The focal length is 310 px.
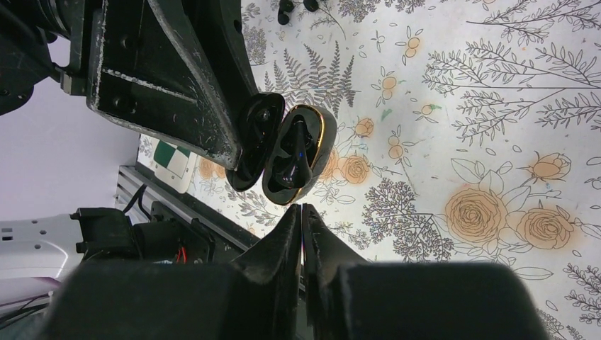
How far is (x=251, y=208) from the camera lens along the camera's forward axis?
385 millimetres

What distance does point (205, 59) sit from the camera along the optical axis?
144 millimetres

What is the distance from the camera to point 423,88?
248mm

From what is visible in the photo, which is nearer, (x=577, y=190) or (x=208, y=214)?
(x=577, y=190)

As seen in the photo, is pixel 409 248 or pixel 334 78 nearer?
pixel 409 248

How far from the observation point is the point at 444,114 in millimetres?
237

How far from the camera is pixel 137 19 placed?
0.147 m

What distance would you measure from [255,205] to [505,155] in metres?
0.268

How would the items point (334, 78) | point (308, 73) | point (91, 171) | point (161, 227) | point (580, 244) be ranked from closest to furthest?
point (580, 244)
point (334, 78)
point (308, 73)
point (161, 227)
point (91, 171)

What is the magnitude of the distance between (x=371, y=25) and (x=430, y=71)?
0.076 meters

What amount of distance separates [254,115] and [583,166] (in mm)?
198

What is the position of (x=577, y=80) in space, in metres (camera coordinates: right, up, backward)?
(0.168, 0.057, -0.186)

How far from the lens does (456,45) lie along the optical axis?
0.232 m

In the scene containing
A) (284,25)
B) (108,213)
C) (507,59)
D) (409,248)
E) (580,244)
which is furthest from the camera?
(108,213)

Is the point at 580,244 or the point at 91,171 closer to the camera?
the point at 580,244

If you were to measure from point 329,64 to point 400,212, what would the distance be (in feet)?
0.532

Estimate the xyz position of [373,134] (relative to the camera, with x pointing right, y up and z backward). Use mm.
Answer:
(63, 35, -276)

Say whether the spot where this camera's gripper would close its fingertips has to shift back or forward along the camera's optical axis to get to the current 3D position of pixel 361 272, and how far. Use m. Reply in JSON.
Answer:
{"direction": "back", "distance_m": 0.116}

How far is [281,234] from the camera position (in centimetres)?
10.2

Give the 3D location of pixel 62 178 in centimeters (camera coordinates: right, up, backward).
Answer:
(-49.4, -1.1, -62.0)

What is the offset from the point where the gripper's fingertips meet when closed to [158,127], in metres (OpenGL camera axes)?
(-0.074, 0.042, -0.009)

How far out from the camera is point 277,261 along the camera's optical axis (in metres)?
0.078

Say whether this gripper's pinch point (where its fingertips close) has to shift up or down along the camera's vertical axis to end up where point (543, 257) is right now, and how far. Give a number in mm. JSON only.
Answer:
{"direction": "down", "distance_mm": 36}

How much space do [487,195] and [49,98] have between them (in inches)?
28.28

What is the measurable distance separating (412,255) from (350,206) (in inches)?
2.76

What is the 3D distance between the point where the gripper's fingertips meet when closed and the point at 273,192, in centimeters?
2.0

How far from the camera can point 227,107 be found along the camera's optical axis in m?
0.142
